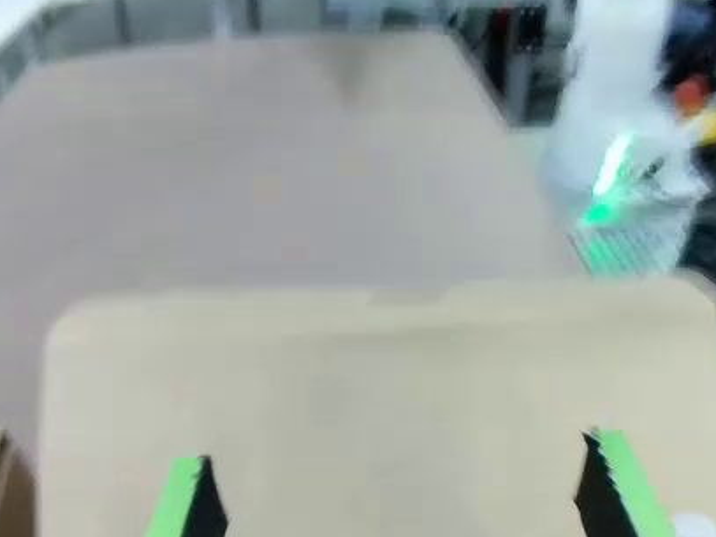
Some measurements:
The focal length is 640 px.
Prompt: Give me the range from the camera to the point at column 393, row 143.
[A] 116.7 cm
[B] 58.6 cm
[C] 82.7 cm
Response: [B]

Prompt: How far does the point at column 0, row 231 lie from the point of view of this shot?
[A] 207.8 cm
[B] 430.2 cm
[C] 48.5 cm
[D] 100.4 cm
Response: [C]

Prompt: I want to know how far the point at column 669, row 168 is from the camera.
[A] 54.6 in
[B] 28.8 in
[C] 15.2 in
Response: [B]

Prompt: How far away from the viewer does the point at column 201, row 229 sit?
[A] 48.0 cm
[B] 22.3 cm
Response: [A]

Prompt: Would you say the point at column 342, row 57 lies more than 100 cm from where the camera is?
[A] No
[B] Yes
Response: [A]

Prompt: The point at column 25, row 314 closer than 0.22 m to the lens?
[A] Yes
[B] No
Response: [B]

